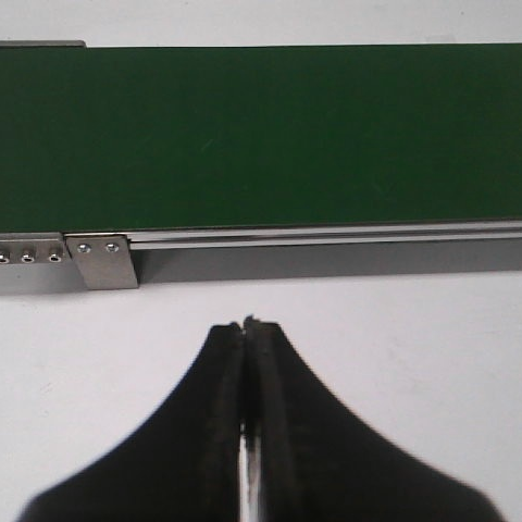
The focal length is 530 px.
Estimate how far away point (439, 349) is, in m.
0.357
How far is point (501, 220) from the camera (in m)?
0.325
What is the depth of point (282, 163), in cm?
33.8
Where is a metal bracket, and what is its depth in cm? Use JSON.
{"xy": [101, 258], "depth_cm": 32.2}
